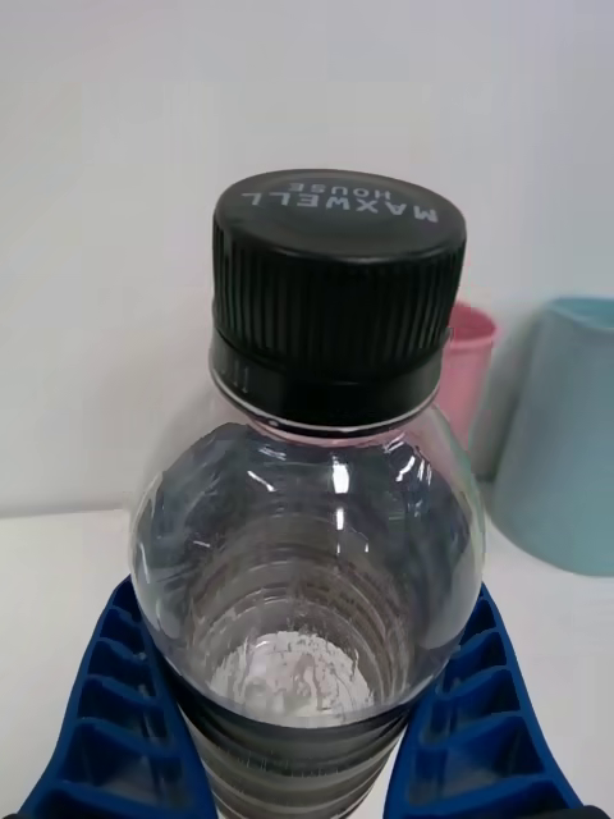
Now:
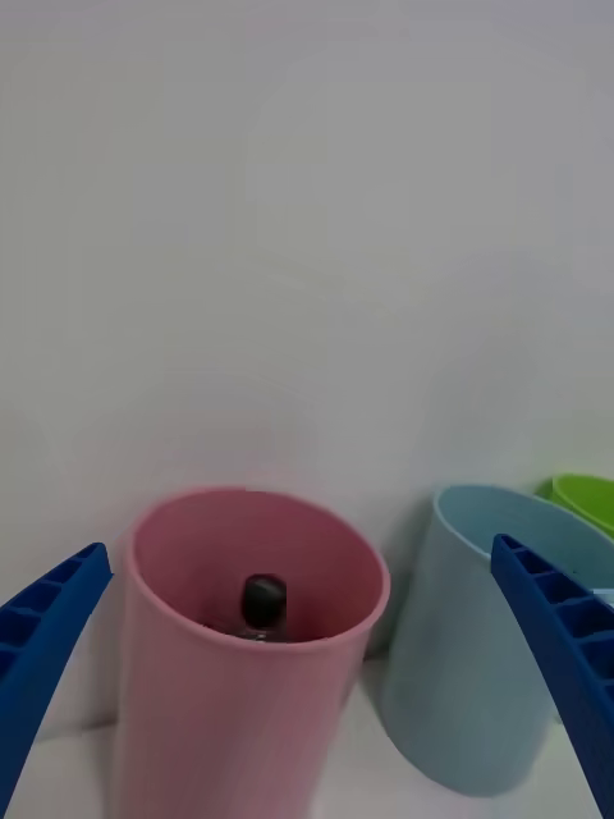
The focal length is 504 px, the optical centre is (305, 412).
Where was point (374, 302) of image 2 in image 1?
[489, 87]
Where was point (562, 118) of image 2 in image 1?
out of view
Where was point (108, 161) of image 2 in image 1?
out of view
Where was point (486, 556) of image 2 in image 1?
[602, 331]
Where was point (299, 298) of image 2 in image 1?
[415, 83]
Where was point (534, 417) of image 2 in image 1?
out of view
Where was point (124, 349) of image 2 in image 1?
[260, 136]
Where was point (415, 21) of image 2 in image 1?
out of view
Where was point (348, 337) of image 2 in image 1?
[462, 126]
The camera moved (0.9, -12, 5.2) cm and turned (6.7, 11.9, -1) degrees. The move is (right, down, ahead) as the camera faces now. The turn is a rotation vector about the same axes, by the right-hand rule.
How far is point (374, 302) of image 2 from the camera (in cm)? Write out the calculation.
In image 1: (489, 87)
Lens distortion: small
Without the rotation = (489, 87) rotated by (-6.7, -11.9, 1) degrees = (374, 180)
Shift in y = 180 - 302 = -122 px
Pixels from centre = 180 - 412 = -232 px
Depth = (focal length · move down - pixels from centre · move ahead) / shift = (504 · (-12) - (-232) · 5.2) / (-122) = (-6048 - (-1206.4)) / (-122) = -4841.6 / (-122) = 39.7 cm
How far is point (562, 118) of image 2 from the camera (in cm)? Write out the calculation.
In image 1: out of view, so can't triangulate
Estimated depth ≈ 40.9 cm
